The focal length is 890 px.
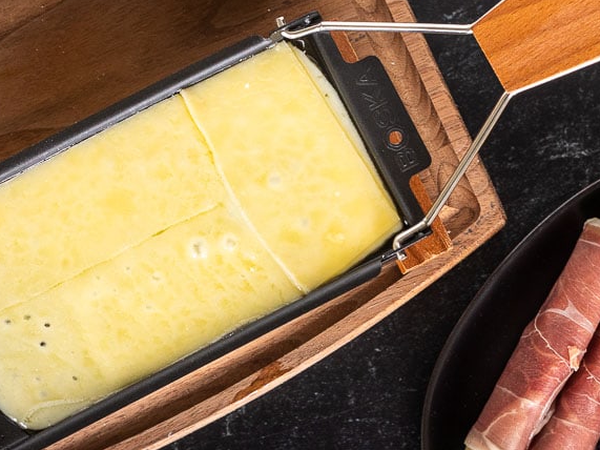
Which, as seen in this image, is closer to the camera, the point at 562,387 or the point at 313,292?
the point at 313,292

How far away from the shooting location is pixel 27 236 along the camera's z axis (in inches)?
67.8

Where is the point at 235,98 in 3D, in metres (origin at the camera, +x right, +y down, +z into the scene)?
(-0.12, -0.24, 1.73)

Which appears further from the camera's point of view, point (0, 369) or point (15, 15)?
point (15, 15)

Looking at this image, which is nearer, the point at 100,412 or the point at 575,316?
the point at 100,412

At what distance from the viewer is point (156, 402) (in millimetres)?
2002

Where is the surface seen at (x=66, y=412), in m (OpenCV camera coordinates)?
(-0.44, 0.35, 1.70)

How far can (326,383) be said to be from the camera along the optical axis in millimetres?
2252

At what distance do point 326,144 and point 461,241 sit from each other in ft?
1.24

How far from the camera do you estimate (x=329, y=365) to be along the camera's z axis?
2249 millimetres

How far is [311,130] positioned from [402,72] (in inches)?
12.9

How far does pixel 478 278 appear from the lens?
2.23m

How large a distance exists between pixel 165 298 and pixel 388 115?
54cm

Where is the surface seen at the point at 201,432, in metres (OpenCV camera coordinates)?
(-0.25, 0.53, 2.27)

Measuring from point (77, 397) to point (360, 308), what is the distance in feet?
1.97

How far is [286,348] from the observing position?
1.96 metres

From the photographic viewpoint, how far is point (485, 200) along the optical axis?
6.15 feet

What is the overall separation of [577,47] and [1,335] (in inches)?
46.4

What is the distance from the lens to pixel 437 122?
1.91 meters

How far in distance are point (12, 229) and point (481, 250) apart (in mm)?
1115

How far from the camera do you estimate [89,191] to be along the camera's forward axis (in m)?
1.72
